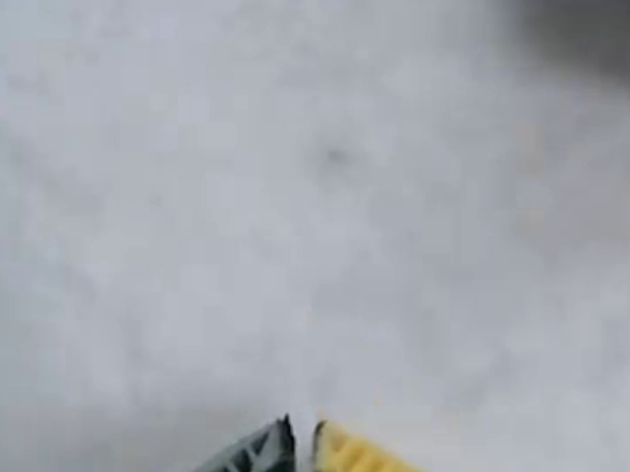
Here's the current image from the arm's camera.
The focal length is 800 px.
camera-to-surface at (569, 287) distance - 18.4 cm
3D distance between the surface at (578, 439) and the surface at (328, 62) - 10.7 cm
the surface at (263, 168)–the surface at (284, 270) distance - 2.6 cm
depth reading for the surface at (284, 270) - 19.1 cm
range the surface at (256, 416) to the surface at (296, 379) - 1.3 cm
the surface at (256, 416) range from camera - 18.5 cm
the surface at (578, 439) depth estimate - 17.8 cm
